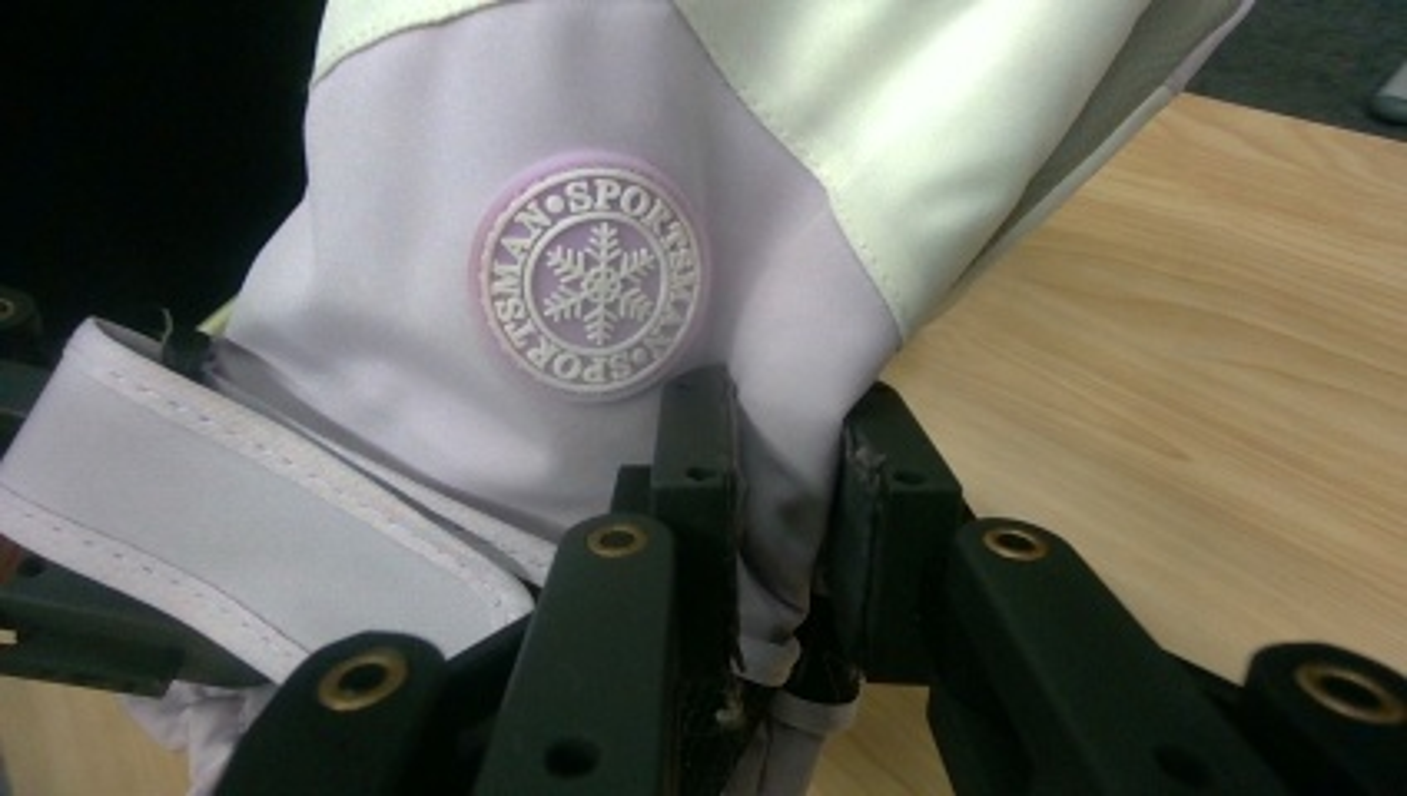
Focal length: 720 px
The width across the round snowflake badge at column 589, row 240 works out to 28 millimeters.
